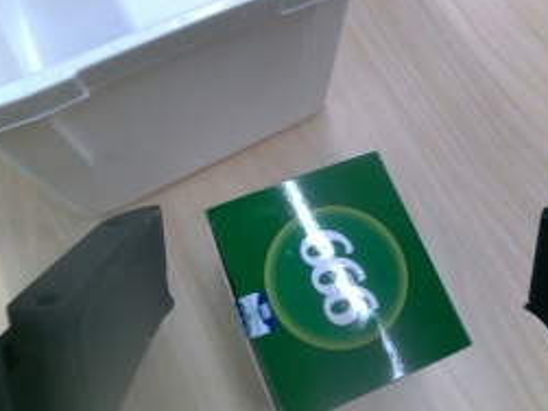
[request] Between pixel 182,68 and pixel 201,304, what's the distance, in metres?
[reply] 0.124 m
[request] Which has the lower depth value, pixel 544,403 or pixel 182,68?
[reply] pixel 182,68
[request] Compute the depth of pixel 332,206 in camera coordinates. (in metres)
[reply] 0.185 m
